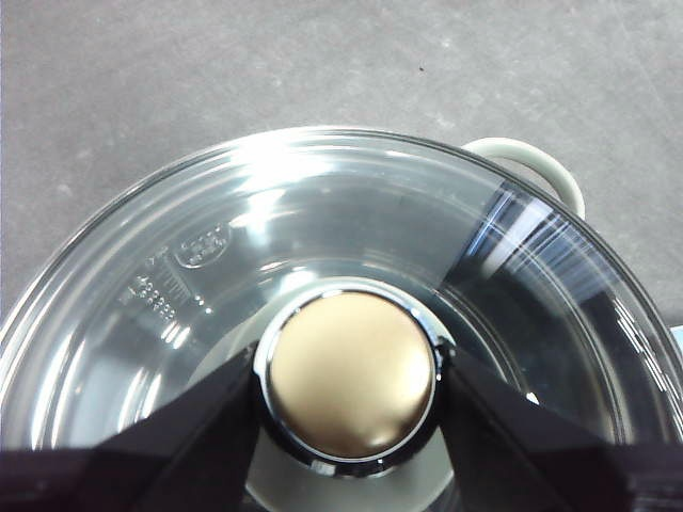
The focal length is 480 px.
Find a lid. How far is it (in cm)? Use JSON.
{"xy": [178, 276], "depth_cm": 19.8}
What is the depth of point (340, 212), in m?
0.21
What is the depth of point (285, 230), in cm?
21.2
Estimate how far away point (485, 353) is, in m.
0.21
